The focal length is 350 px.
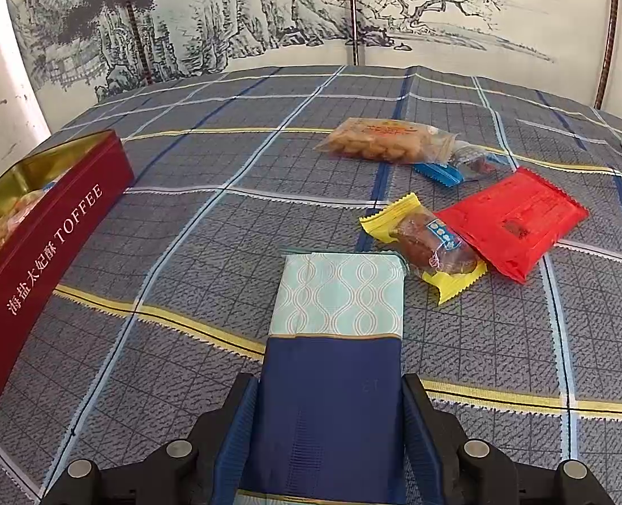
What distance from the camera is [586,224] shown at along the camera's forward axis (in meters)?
0.183

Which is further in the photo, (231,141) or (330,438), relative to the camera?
(231,141)

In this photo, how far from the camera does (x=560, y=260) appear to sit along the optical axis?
0.533 feet

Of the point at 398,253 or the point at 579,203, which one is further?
the point at 579,203

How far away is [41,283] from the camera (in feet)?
0.573

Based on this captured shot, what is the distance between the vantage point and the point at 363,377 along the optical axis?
0.109 metres

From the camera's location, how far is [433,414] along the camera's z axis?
88mm

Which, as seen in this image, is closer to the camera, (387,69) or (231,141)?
(231,141)

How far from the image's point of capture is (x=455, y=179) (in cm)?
20.5

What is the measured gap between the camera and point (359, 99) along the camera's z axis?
14.43 inches

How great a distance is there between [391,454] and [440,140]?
20.7 cm

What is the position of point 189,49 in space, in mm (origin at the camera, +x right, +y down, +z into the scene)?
(-275, -466, 657)

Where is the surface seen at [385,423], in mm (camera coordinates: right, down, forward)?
(23, 53, 96)

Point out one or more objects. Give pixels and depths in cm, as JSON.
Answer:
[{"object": "small blue candy", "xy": [438, 171], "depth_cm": 21.4}, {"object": "yellow-wrapped cake", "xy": [429, 244], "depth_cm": 15.4}, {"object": "red packet", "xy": [514, 221], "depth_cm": 16.8}, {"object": "checked tablecloth", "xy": [211, 224], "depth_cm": 21.2}, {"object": "tin", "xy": [42, 258], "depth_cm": 17.7}]

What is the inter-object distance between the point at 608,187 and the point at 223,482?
0.326 meters

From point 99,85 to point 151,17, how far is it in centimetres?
26.0

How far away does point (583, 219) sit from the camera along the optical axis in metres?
0.187

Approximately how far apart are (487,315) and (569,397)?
2.16 inches
